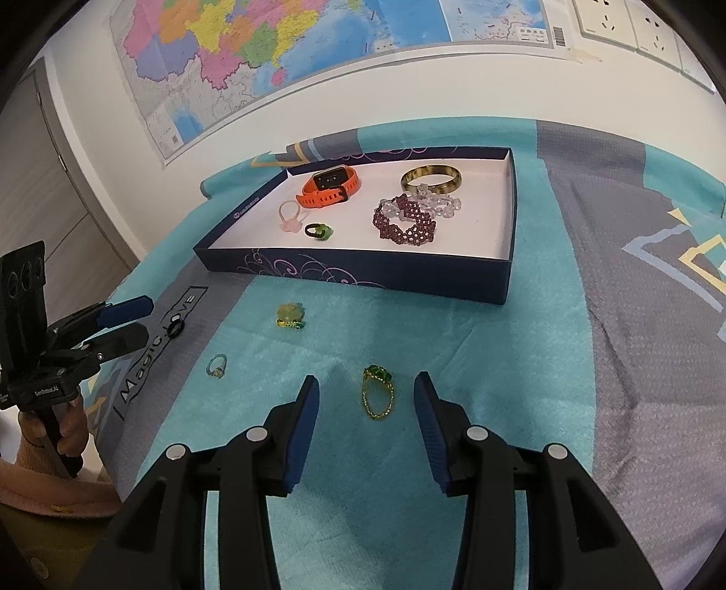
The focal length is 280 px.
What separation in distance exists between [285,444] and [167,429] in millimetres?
144

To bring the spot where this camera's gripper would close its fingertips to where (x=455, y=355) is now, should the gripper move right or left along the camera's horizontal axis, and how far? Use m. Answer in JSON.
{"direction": "right", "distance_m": 0.043}

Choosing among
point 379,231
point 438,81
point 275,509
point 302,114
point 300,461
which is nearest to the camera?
point 300,461

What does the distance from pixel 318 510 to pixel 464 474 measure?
7.2 cm

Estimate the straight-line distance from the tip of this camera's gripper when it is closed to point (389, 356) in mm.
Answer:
23

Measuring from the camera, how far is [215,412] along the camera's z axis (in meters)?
0.149

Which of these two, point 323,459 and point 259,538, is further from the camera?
point 323,459

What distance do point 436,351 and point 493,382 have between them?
33mm

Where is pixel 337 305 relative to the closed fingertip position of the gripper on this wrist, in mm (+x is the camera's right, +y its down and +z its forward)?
(-19, -42, 50)

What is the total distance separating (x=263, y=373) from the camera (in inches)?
6.29

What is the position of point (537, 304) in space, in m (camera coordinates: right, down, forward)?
(0.096, -0.005, 0.134)

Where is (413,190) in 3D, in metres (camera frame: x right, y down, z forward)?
(0.045, -0.114, 0.238)

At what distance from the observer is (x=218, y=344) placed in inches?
7.49

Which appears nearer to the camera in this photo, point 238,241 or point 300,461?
point 300,461

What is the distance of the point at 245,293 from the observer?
8.71 inches

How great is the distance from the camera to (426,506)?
8.9 centimetres

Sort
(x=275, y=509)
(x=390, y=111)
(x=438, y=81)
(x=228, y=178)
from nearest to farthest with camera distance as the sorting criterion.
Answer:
(x=275, y=509)
(x=438, y=81)
(x=390, y=111)
(x=228, y=178)

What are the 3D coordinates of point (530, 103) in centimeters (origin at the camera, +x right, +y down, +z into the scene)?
(21.0, -26.7, 23.1)

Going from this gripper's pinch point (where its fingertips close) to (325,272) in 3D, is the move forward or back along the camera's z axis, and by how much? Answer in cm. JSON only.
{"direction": "forward", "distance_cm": 5.8}

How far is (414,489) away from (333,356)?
0.274 ft

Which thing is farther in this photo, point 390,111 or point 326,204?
point 390,111

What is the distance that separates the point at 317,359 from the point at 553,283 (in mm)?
148

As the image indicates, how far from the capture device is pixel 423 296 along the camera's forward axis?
0.163m

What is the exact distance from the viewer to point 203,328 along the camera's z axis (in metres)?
0.209

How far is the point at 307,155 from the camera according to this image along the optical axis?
40.2 cm

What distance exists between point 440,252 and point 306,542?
0.187 metres

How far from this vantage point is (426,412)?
0.098 metres
